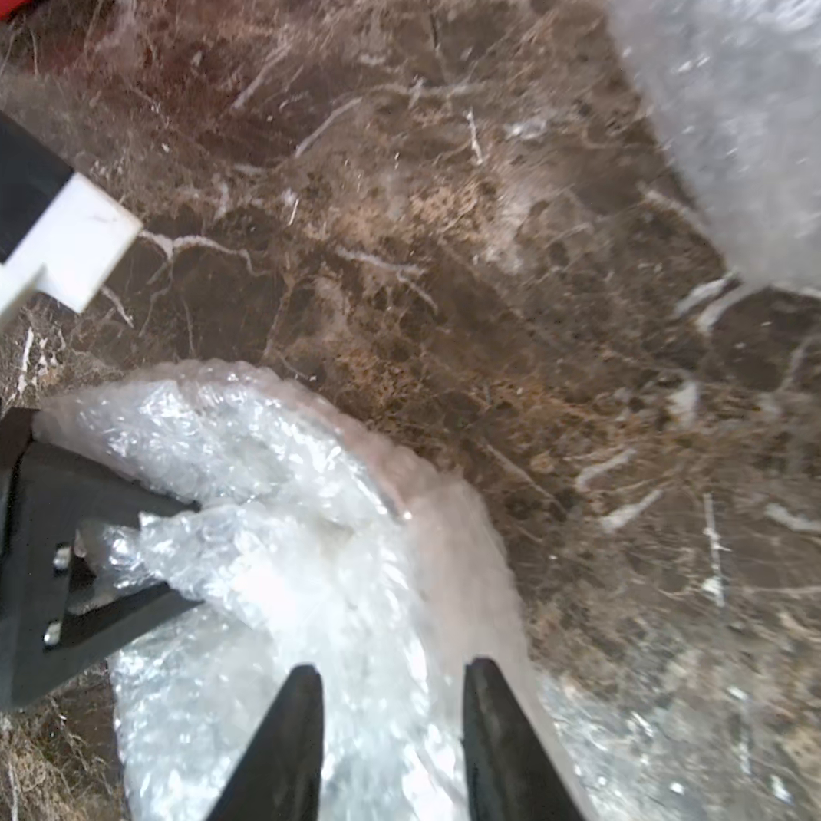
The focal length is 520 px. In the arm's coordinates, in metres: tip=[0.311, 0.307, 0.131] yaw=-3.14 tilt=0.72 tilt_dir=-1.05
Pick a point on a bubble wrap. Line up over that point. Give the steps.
Bubble wrap: at (335, 554)
Going straight down, the gripper lands at: (441, 648)
Offset right in the image ≈ -0.033 m
Offset up in the image ≈ 0.017 m
Image right, in the arm's axes = (cos(yaw), sin(yaw)) = (cos(-3.14), sin(-3.14)) = (-1.000, -0.002)
Image up, in the arm's axes = (-sin(yaw), cos(yaw)) = (0.002, -1.000)
Move = offset right × image right + offset up × image up = -0.033 × (-1.000, -0.002) + 0.017 × (0.002, -1.000) = (0.033, -0.017) m
New position = tip + move = (0.311, 0.307) + (0.033, -0.017) = (0.344, 0.290) m
Length of the move = √(0.033² + (-0.017)²) = 0.037 m
Already lined up (within 0.02 m)? 0.037 ≥ 0.02, so no
